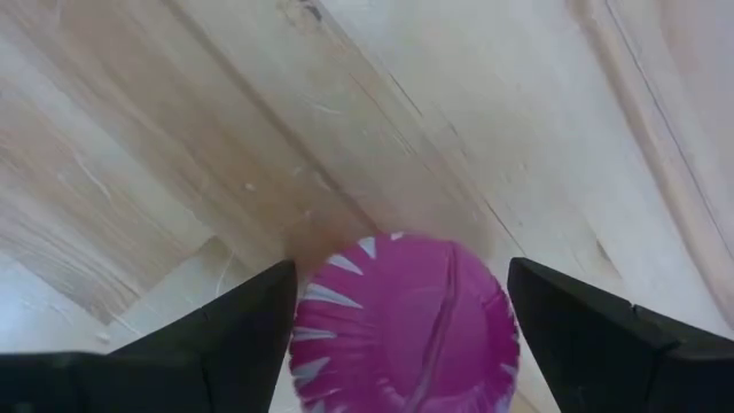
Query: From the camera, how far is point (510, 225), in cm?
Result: Approx. 11.4 cm.
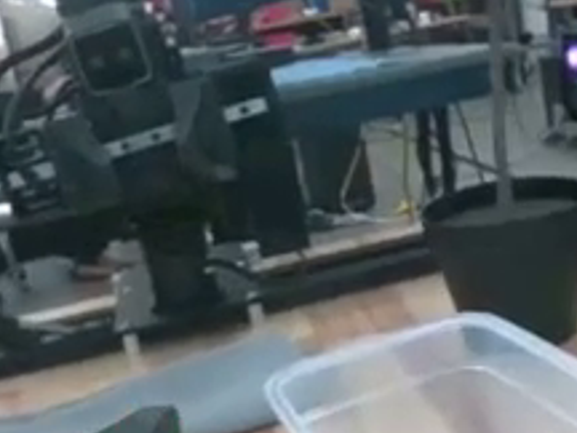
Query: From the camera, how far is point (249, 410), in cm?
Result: Approx. 54.9 cm.
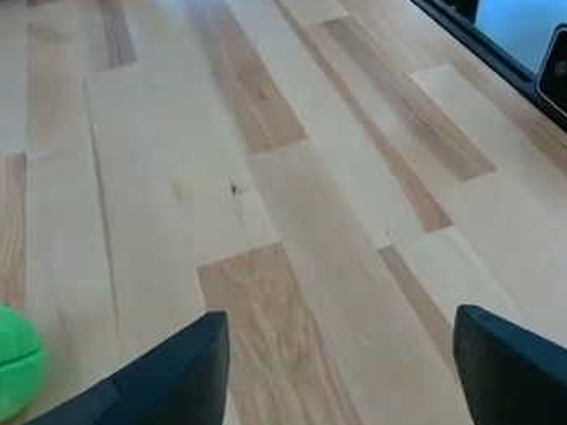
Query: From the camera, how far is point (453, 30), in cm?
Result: Approx. 41.9 cm.
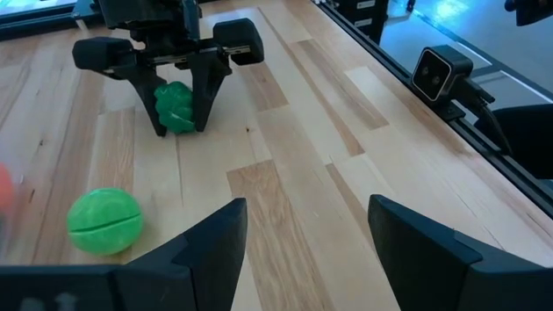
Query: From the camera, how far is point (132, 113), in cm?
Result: Approx. 34.9 cm.
